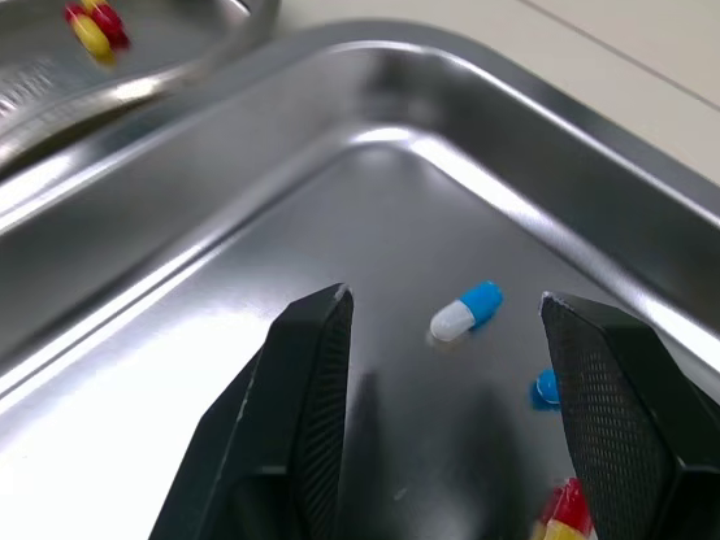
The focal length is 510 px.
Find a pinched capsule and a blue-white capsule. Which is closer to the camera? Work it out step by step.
Pinched capsule: pixel (86, 29), depth ≈ 16.9 cm
Blue-white capsule: pixel (467, 312), depth ≈ 12.4 cm
Comparison: 12.4 < 16.9
Answer: blue-white capsule
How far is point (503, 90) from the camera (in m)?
0.135
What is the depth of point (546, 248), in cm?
14.3
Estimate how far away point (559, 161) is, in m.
0.135
